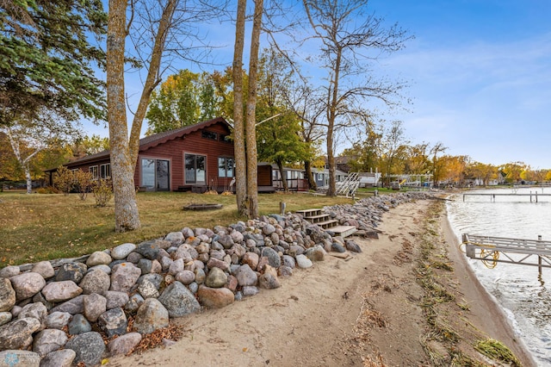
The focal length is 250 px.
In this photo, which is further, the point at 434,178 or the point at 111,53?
the point at 434,178

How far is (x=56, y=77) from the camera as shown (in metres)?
5.69

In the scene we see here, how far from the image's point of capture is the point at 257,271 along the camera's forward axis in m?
4.39

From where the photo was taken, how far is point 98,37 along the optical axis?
22.7 ft

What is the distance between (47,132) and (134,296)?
11498 millimetres

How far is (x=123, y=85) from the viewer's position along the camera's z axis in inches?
191

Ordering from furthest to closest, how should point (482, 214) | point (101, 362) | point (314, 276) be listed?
point (482, 214), point (314, 276), point (101, 362)

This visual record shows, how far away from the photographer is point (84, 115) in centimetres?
704

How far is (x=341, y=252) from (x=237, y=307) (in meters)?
3.29

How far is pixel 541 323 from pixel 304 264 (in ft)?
12.8

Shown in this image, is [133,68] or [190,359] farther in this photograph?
[133,68]

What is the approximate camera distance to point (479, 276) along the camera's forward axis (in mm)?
5797

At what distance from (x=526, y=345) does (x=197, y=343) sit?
14.6 ft

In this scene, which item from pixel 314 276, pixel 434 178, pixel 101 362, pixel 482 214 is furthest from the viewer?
pixel 434 178

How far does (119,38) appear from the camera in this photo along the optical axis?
480 centimetres

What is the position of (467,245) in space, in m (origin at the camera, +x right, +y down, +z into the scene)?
(4.81, 1.55, 6.15)

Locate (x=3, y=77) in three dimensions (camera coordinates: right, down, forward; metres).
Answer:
(-6.79, -2.66, 6.13)

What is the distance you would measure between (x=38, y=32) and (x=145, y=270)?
22.0 ft

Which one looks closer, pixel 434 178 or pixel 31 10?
pixel 31 10

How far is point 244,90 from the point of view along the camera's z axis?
17.4 meters

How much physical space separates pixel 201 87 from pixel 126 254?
2957 centimetres

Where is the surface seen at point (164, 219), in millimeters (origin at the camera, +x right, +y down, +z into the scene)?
(-2758, 884, 6062)

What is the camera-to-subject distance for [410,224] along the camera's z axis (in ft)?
35.4
